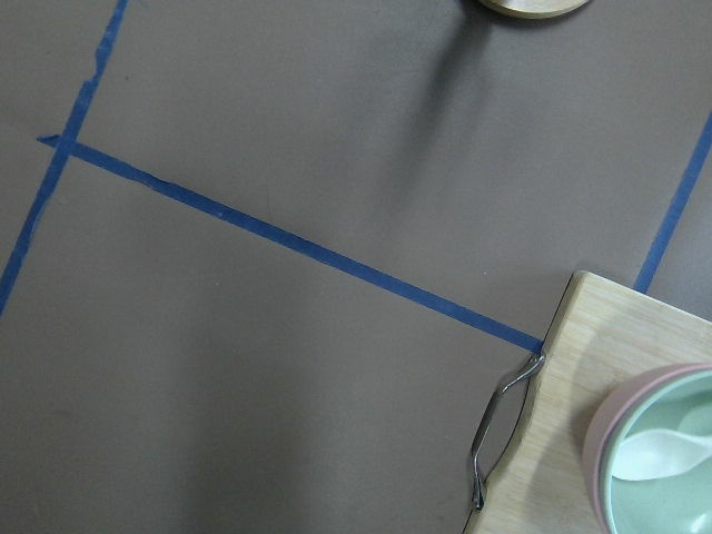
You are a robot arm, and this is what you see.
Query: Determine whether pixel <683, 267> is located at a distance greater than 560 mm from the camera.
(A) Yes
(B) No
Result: (B) No
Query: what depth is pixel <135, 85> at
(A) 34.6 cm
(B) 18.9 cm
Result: (A) 34.6 cm
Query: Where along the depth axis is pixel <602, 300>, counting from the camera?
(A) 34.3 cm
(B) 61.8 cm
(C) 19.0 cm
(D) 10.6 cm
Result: (A) 34.3 cm
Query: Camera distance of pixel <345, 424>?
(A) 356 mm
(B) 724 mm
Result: (A) 356 mm
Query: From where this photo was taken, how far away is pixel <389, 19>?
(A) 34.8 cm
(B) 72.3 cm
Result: (A) 34.8 cm
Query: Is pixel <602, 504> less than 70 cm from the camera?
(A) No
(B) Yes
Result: (B) Yes
